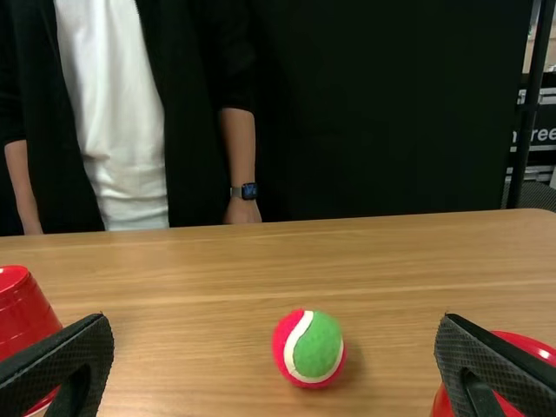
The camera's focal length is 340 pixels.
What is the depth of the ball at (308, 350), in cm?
27.9
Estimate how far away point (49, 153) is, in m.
0.658
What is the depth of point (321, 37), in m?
0.724
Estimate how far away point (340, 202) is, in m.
0.850
